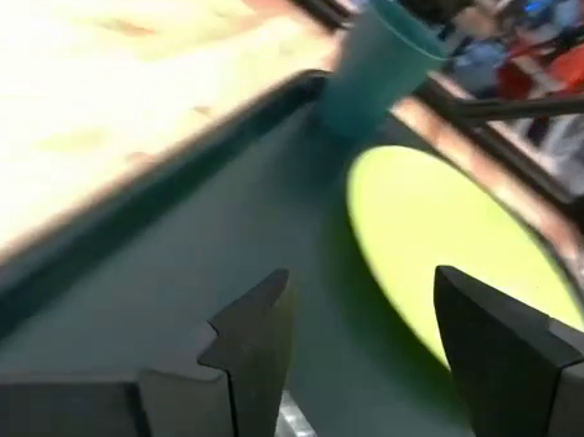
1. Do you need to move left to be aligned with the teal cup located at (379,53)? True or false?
False.
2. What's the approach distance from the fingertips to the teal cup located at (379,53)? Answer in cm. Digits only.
25.6
